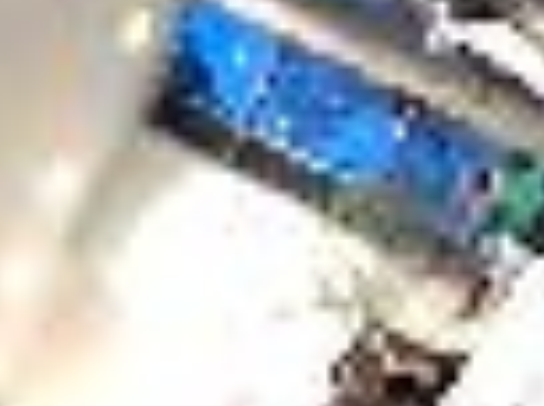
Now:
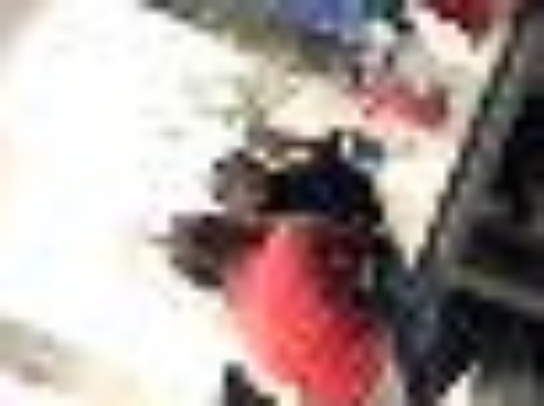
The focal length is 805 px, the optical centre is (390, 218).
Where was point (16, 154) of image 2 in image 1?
[129, 318]
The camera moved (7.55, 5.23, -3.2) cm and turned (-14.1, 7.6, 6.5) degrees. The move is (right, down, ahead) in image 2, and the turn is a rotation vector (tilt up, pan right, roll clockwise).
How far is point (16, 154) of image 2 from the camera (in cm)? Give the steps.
Match in image 1: (129, 318)
Lens distortion: too large to triangulate
Depth by eye ~ 563.6 cm
